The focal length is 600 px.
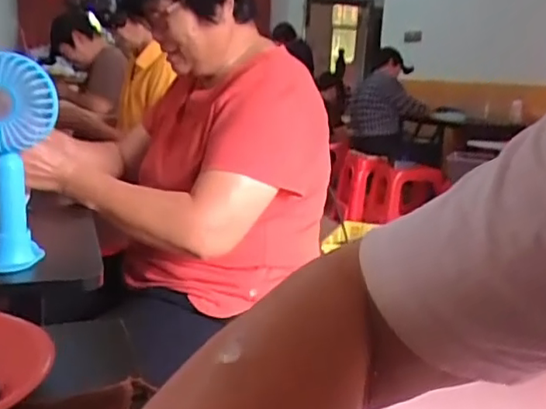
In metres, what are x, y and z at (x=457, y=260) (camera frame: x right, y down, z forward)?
(0.080, 0.024, 0.263)

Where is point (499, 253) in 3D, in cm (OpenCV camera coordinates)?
(9.4, 2.0, 25.4)

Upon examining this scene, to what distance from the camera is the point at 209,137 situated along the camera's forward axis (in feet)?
3.209

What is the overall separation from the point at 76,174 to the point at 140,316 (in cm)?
24.6

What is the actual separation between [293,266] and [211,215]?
9.59 inches

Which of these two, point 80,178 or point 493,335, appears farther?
point 80,178

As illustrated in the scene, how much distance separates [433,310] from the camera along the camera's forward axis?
10.43 inches

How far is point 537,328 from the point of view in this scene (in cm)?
25.8

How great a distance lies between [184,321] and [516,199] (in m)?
0.767

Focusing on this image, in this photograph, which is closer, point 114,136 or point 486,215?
point 486,215

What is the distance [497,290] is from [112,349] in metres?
0.780

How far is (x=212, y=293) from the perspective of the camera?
985 millimetres

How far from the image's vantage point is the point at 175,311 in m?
0.969

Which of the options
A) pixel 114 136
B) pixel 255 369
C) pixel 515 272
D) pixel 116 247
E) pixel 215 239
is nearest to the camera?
pixel 255 369

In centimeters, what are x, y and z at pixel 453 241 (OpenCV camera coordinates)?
(7.9, 1.6, 26.7)

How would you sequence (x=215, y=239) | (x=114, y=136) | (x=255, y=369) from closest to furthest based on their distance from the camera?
(x=255, y=369) < (x=215, y=239) < (x=114, y=136)

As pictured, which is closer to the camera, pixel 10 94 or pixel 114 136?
pixel 10 94

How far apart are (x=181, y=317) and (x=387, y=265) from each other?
2.383 ft

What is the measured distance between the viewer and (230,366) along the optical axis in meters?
0.223

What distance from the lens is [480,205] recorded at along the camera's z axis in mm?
267

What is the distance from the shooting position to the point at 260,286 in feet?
3.257

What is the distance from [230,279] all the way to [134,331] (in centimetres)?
17.3

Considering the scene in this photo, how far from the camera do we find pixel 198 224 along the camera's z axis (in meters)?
0.892
